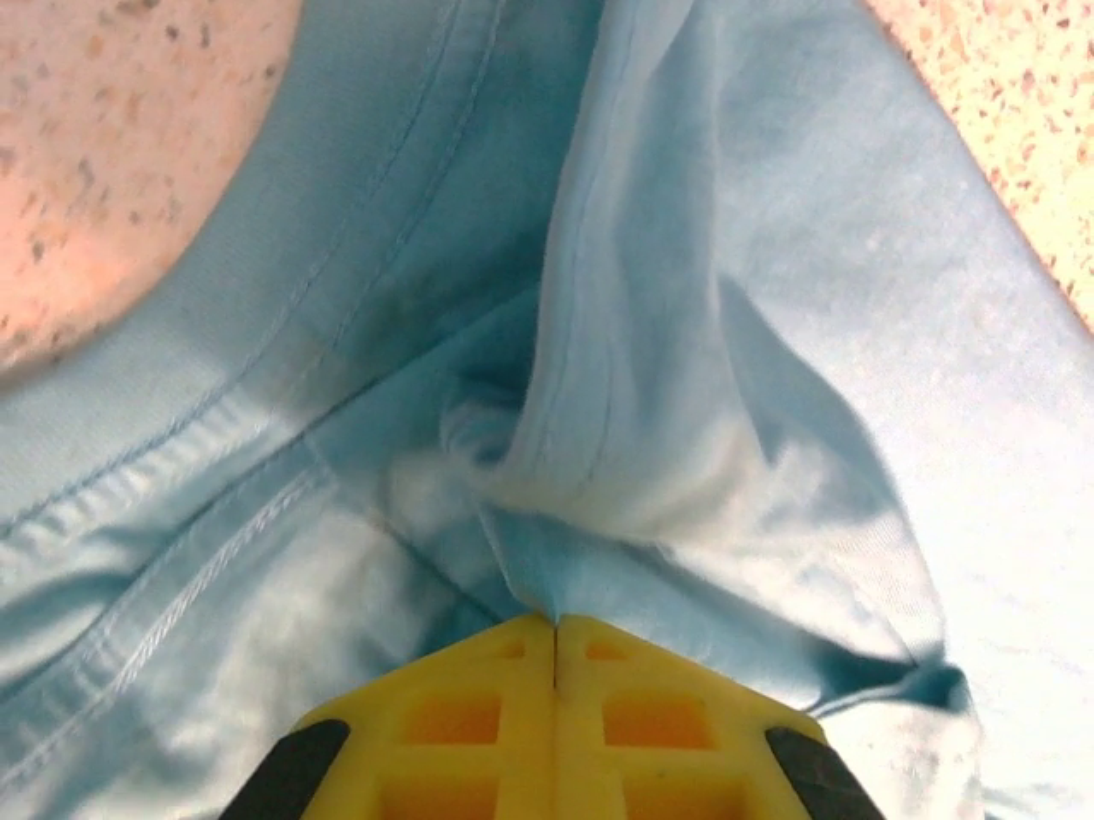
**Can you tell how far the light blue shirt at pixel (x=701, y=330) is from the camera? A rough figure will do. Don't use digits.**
eleven centimetres

